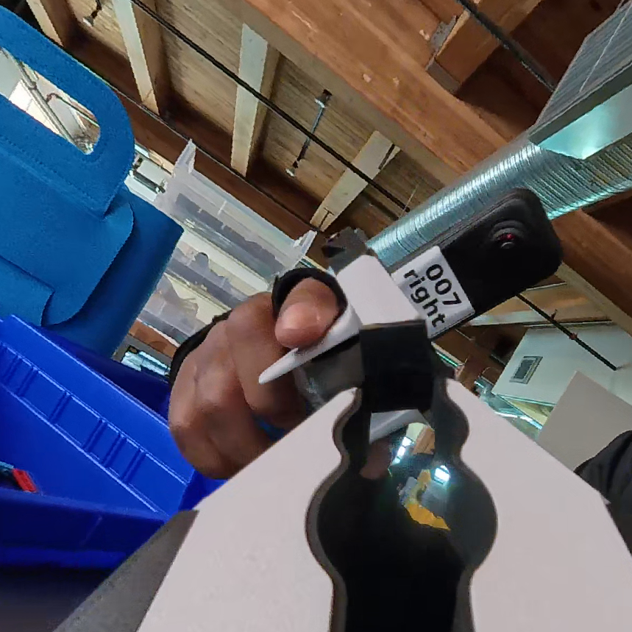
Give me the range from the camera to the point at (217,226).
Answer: 195.6cm
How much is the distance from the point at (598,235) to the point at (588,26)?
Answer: 138.9cm
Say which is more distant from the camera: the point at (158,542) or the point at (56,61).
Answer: the point at (56,61)
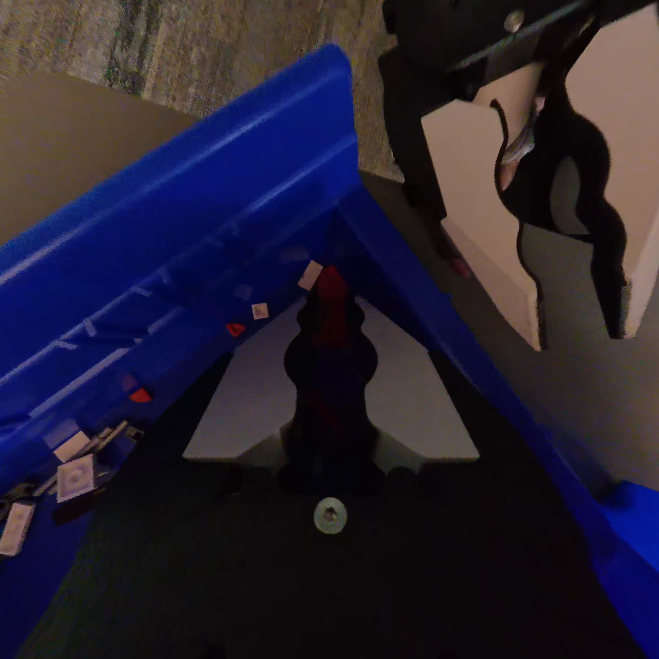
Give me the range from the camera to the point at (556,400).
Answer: 17.5cm
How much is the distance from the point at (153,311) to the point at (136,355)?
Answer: 3.0cm
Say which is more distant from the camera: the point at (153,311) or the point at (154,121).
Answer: the point at (154,121)
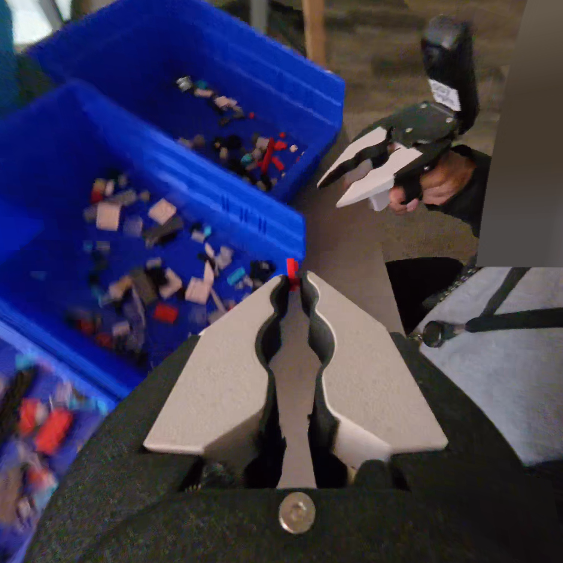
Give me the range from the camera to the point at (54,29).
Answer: 114.3cm
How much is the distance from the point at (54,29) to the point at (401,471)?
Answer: 159.2cm
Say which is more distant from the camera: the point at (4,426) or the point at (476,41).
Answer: the point at (476,41)
